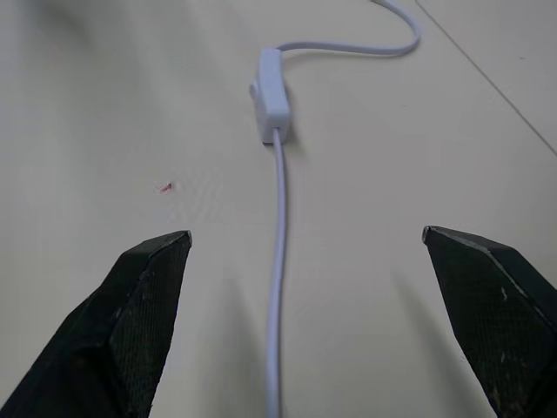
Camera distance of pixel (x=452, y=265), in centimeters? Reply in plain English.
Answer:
The range from the camera to pixel (x=452, y=265) is 8.6 centimeters.
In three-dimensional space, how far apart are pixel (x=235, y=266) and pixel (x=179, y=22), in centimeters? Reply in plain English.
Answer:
From pixel (x=235, y=266) to pixel (x=179, y=22) it is 20.3 centimeters.
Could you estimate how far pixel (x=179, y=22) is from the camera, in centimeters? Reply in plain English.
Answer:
Along the camera's viewing axis, pixel (x=179, y=22) is 26.1 centimeters out.
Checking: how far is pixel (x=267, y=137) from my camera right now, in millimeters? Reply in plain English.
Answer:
The distance from the camera to pixel (x=267, y=137) is 200 millimeters.
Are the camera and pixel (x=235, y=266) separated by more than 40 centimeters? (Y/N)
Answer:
N
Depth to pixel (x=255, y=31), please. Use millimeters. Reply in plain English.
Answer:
Relative to the camera, pixel (x=255, y=31) sits at a depth of 259 millimeters.
